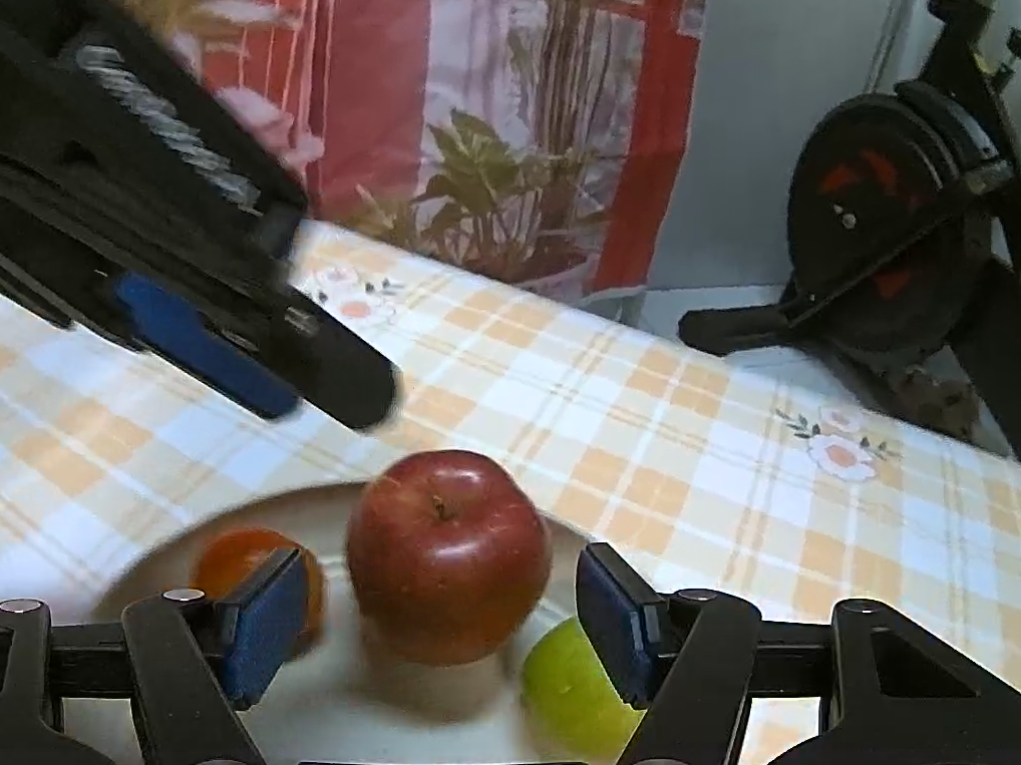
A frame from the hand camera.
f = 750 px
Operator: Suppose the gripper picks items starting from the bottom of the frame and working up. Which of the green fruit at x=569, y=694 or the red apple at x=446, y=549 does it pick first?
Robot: The green fruit
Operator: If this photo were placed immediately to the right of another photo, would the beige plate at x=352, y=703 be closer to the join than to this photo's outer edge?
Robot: Yes
